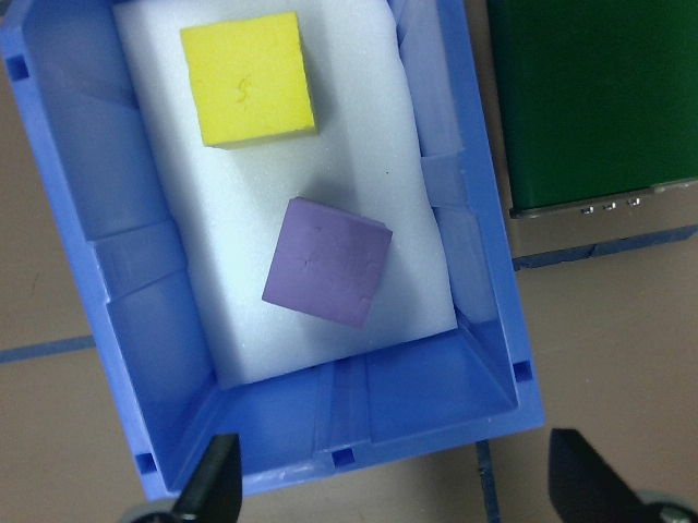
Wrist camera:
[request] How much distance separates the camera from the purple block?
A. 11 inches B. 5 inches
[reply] A
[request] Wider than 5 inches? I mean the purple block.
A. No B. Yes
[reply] A
